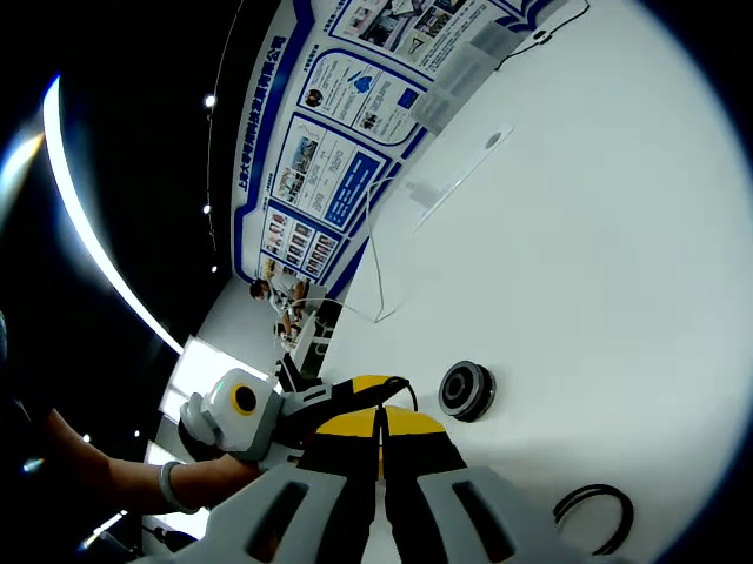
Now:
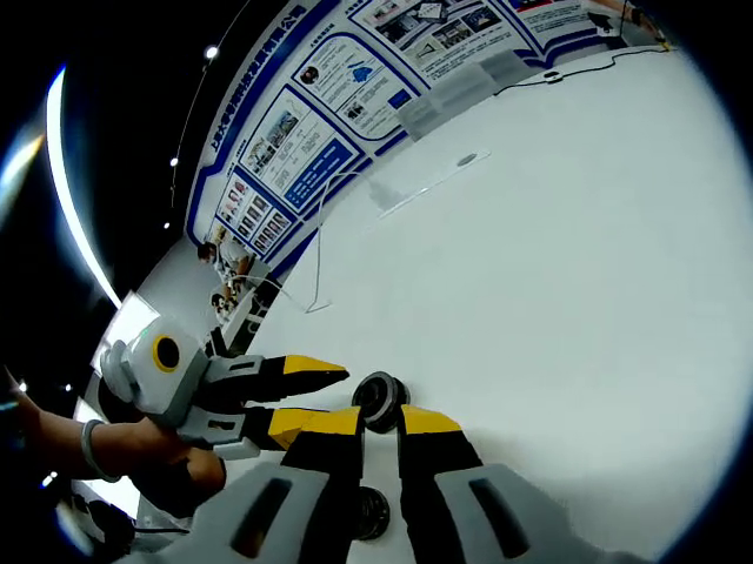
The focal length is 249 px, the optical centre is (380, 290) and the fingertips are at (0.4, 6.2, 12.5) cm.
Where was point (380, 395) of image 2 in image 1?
[467, 384]
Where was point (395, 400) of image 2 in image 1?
[482, 386]
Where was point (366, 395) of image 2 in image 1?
[452, 386]
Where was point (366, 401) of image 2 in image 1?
[453, 392]
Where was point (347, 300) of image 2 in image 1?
[415, 300]
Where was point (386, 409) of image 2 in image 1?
[474, 397]
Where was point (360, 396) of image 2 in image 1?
[446, 389]
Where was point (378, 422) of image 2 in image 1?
[468, 410]
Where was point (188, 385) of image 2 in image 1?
[267, 423]
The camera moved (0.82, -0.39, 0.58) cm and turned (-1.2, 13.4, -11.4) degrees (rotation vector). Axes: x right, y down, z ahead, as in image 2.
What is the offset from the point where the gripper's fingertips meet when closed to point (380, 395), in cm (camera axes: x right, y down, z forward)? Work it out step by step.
Match in image 1: (467, 384)
Lens distortion: too large to triangulate
Depth by eye ~ 15.7 cm
Right of the camera ~ 0.0 cm
Down from the camera ~ 7.0 cm
Offset = (right, down, depth) - fingertips = (0.0, 7.0, 15.7) - (0.4, 6.2, 12.5) = (-0.4, 0.8, 3.2) cm
Would closing now pinch that exact spot? no
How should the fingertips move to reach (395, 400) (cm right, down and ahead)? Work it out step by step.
Match in image 1: (482, 386)
Lens distortion: too large to triangulate
Depth by eye ~ 15.1 cm
Right of the camera ~ 1.0 cm
Down from the camera ~ 7.1 cm
Offset = (right, down, depth) - fingertips = (1.0, 7.1, 15.1) - (0.4, 6.2, 12.5) = (0.6, 0.9, 2.6) cm
Would closing now pinch that exact spot? no
